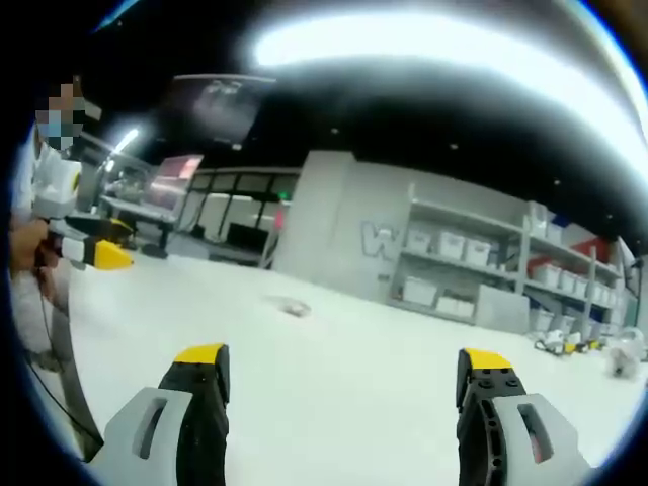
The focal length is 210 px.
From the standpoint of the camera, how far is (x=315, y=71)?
1.75 m

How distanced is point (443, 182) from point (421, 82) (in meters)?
1.56

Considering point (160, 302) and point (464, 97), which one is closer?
point (160, 302)

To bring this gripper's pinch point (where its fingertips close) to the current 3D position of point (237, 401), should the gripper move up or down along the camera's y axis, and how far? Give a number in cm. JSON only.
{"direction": "down", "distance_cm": 6.7}

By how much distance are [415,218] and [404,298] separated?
1.04 metres

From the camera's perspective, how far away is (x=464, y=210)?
8.587 ft

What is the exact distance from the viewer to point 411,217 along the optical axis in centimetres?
264.2

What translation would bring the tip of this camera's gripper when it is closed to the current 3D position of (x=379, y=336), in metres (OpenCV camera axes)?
(0.088, 0.143, 0.336)

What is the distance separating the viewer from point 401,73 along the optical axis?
154.3cm

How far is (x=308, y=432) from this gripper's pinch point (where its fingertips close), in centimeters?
8.9

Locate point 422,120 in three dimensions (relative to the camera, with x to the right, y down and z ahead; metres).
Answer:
(1.034, -1.564, 2.078)

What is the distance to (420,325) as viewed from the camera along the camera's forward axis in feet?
2.39

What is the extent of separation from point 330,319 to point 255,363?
32.7 centimetres

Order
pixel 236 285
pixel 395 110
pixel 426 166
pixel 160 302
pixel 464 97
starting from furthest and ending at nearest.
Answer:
pixel 426 166, pixel 395 110, pixel 464 97, pixel 236 285, pixel 160 302

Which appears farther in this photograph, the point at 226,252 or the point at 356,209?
the point at 356,209

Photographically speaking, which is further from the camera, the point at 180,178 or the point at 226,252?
the point at 226,252

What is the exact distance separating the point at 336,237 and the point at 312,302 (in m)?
2.37

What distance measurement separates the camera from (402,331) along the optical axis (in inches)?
22.41

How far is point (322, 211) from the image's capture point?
305.1 cm

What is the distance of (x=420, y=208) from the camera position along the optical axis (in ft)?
7.62

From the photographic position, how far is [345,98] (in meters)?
2.10

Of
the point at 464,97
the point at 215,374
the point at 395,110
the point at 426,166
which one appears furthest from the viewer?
the point at 426,166

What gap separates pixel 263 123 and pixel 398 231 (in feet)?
8.83

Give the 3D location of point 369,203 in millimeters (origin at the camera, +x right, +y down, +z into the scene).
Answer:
(468, -692, 3001)

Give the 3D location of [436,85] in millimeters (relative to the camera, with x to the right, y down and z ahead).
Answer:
(1028, -1700, 1523)

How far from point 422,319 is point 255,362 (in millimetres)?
845

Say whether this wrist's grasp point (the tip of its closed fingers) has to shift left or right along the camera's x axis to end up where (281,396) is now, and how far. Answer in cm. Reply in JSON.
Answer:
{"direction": "left", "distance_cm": 6.1}
